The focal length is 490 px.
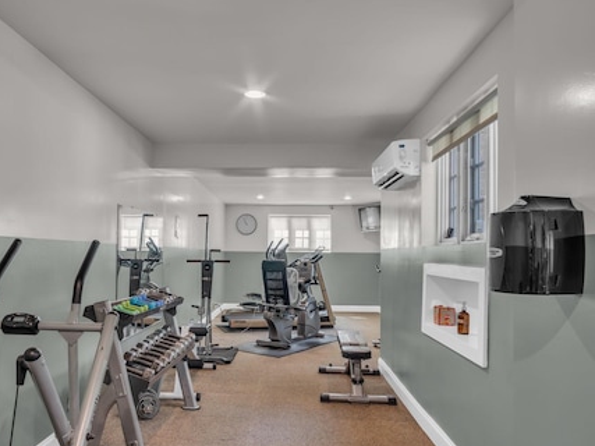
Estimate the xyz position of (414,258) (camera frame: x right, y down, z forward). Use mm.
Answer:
(943, 294, 4027)

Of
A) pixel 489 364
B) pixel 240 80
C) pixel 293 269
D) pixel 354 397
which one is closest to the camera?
pixel 489 364

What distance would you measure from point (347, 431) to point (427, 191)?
6.17ft

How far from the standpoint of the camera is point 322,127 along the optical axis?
4.57 meters

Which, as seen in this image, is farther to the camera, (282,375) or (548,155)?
(282,375)

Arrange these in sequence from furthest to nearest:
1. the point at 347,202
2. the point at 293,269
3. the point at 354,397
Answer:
the point at 347,202 → the point at 293,269 → the point at 354,397

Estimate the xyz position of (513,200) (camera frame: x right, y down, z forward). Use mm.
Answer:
(959, -99, 2260)

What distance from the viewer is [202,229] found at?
27.1 feet

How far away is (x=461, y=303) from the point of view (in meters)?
3.33

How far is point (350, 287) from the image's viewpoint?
1093 centimetres

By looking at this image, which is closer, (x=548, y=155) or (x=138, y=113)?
(x=548, y=155)

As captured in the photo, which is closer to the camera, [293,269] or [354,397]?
[354,397]

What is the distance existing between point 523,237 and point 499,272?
0.14m

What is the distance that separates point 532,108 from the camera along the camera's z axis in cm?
198

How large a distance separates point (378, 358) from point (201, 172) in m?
3.05

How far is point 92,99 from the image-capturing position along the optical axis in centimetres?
357

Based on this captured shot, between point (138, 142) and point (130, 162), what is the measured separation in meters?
0.34

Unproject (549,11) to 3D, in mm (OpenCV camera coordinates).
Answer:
(910, -764, 1882)

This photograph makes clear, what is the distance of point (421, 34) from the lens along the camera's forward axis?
2.68 metres

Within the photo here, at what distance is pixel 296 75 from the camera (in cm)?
327

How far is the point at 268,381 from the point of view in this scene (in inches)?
188

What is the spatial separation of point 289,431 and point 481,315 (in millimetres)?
1626

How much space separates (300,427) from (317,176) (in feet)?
9.80
